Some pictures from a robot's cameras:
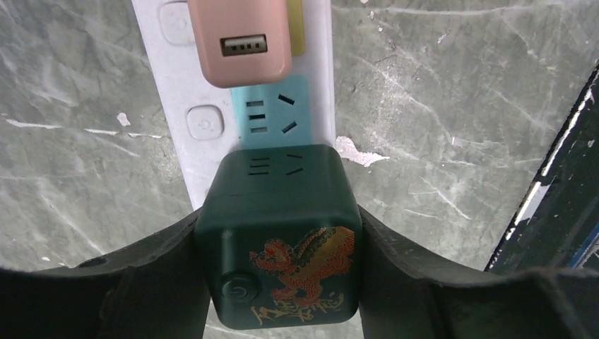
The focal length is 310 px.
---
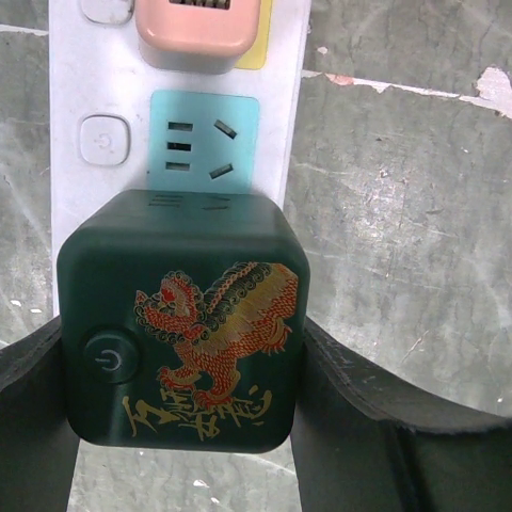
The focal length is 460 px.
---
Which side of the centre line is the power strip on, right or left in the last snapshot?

left

